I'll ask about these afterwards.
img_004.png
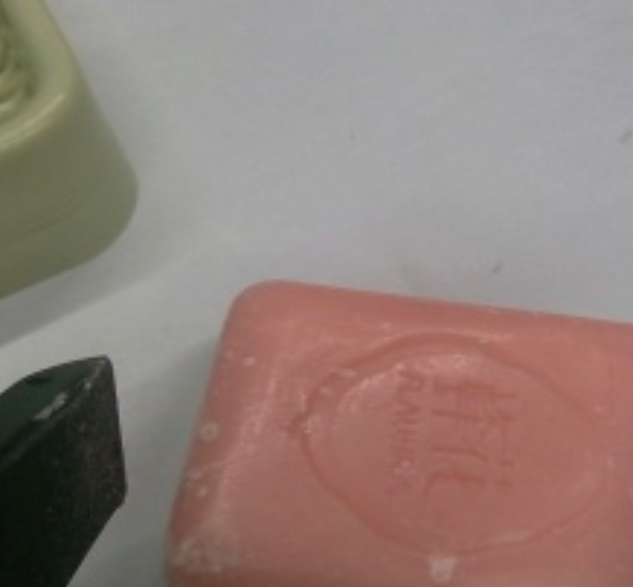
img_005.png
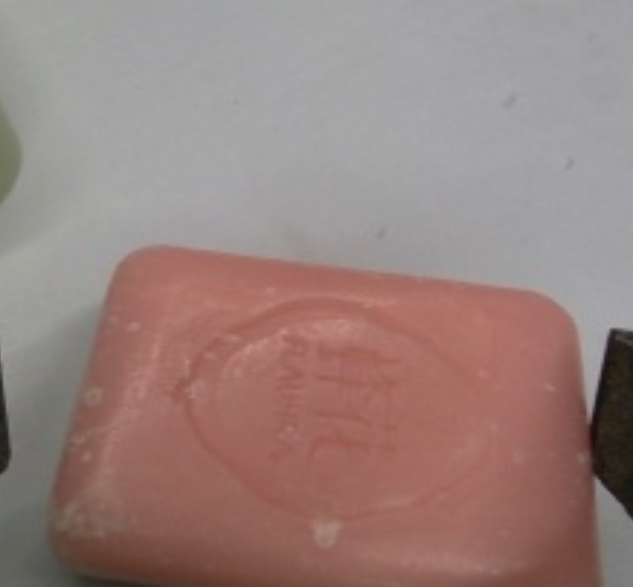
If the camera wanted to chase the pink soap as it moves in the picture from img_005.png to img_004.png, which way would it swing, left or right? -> right
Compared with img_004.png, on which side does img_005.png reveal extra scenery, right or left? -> right
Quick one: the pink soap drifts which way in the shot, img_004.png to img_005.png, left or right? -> left
